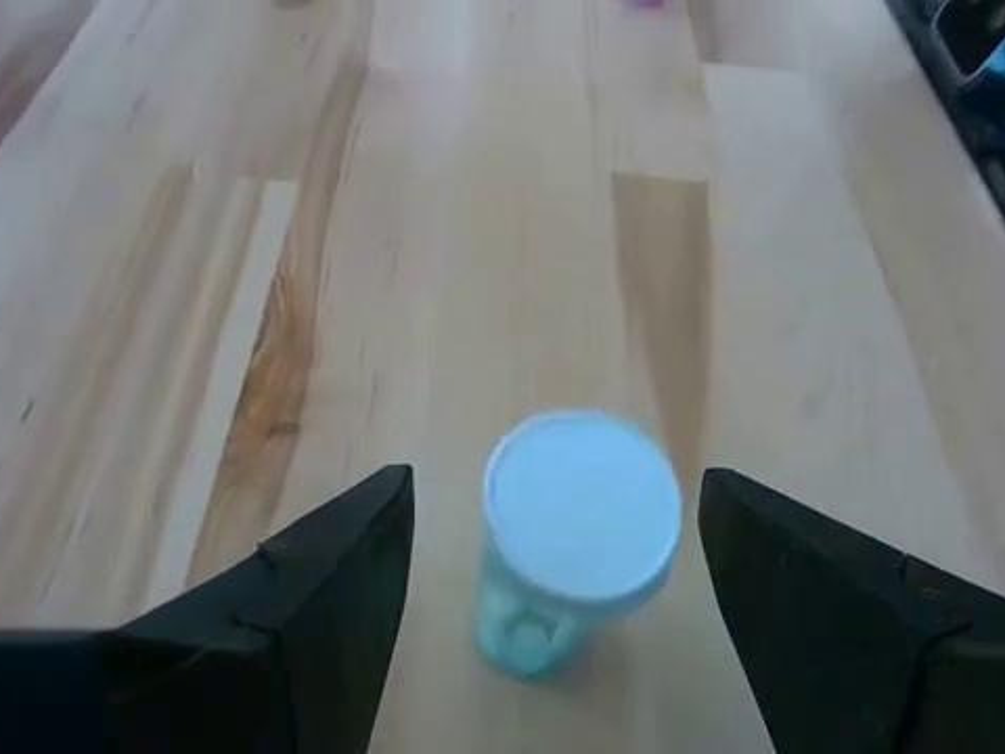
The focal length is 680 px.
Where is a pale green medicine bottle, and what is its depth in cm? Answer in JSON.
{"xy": [578, 543], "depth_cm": 8.5}
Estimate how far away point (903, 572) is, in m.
0.071
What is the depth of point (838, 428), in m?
0.178
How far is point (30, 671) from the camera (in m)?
0.033
